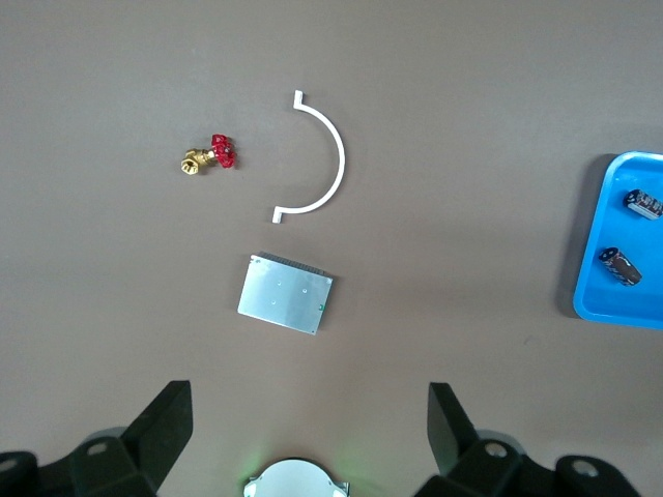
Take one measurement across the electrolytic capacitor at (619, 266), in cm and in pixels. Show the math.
Actual span ≈ 6.7 cm
Edges: (604, 249), (635, 283)
Apparent span = √((635 - 604)² + (283 - 249)²) = 46 px
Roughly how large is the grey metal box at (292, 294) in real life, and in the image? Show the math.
Actual span ≈ 13.0 cm
Edges: (245, 280), (325, 304)
Apparent span = √((325 - 245)² + (304 - 280)²) = 84 px
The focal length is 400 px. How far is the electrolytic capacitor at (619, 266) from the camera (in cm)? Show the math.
Distance from the camera = focal length × actual span / apparent span = 400 × 6.7 / 46 = 58.3 cm
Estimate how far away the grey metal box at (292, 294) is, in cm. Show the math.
Distance from the camera = focal length × actual span / apparent span = 400 × 13.0 / 84 = 61.9 cm
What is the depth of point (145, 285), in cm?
66.9
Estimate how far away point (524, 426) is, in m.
0.708
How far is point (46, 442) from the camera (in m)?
0.738
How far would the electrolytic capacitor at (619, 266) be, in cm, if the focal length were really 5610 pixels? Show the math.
Distance from the camera = focal length × actual span / apparent span = 5610 × 6.7 / 46 = 817.1 cm
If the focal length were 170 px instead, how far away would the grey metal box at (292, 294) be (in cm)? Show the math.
Distance from the camera = focal length × actual span / apparent span = 170 × 13.0 / 84 = 26.3 cm
